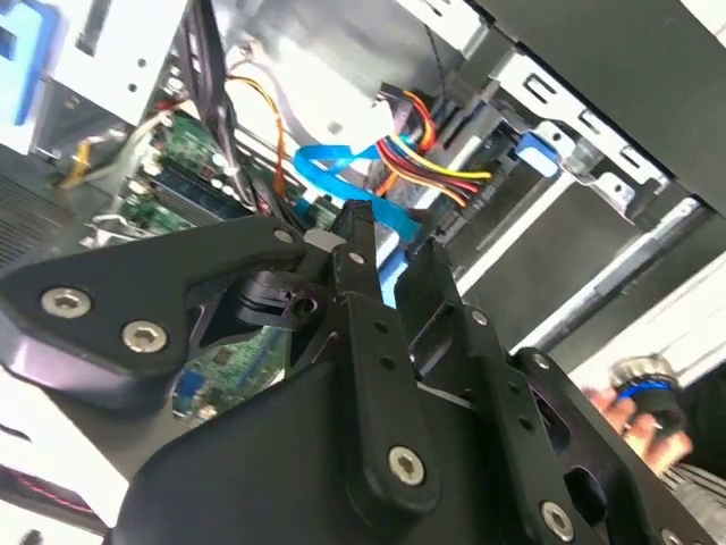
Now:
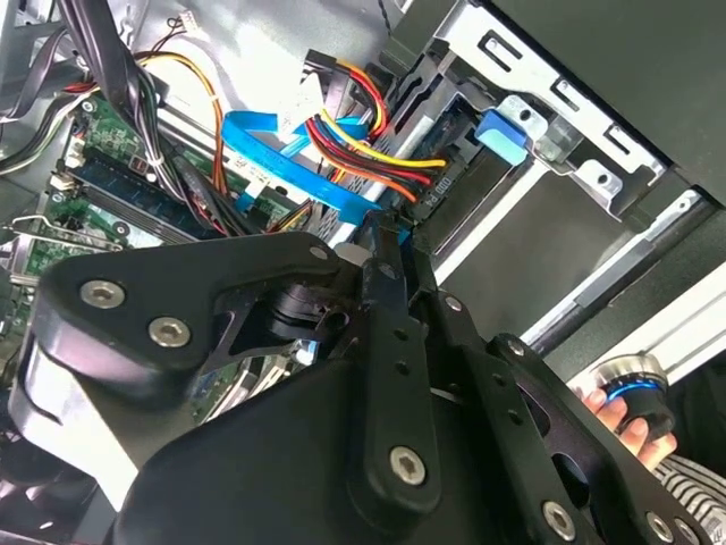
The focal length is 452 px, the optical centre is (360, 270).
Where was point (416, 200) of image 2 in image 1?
[466, 204]
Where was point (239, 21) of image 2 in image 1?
[301, 50]
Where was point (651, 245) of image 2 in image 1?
[658, 243]
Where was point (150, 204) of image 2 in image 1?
[214, 207]
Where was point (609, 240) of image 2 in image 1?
[623, 238]
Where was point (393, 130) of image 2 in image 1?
[441, 146]
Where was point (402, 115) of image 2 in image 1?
[449, 134]
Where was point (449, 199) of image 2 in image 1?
[492, 204]
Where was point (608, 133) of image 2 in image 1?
[623, 152]
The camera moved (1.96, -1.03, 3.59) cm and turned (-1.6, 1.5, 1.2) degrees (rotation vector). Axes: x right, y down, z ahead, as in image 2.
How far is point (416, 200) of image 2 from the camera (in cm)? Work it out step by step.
Match in image 1: (466, 204)
Lens distortion: small
With the camera's turn undone = (466, 204) rotated by (1.6, -1.5, -1.2) degrees = (453, 189)
Shift in x = 453 − 416 = 37 px
Pixels from centre = 453 − 360 = 93 px
Depth = (focal length × move right − pixels from centre × move ahead) / shift = (452 × 1.96 − 93 × 3.59) / 37 = (885.92 − 333.87) / 37 = 552.05 / 37 = 14.9 cm
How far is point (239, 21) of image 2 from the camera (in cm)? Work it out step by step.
Match in image 1: (301, 50)
Lens distortion: small
With the camera's turn undone = (301, 50) rotated by (1.6, -1.5, -1.2) degrees = (283, 35)
Shift in x = 283 − 239 = 44 px
Pixels from centre = 283 − 360 = -77 px
Depth = (focal length × move right − pixels from centre × move ahead) / shift = (452 × 1.96 − (-77) × 3.59) / 44 = (885.92 − (-276.43)) / 44 = 1162.35 / 44 = 26.4 cm
